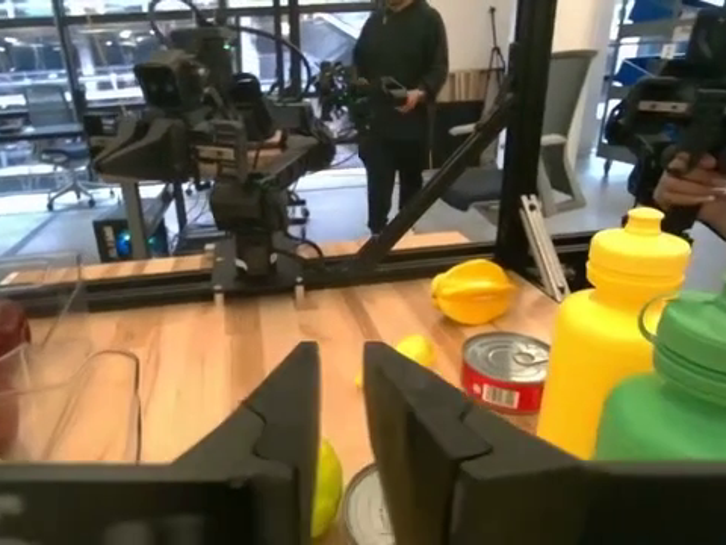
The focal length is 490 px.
Suppose the lens is sharp at the distance of the yellow bottle at 639,256. Is the squat round salmon can at 504,356 blurry from being in front of the focus or behind the focus?
Behind the focus
After turning the picture upside down, would the squat round salmon can at 504,356 end up nearer the top edge than the yellow bottle at 639,256?
Yes
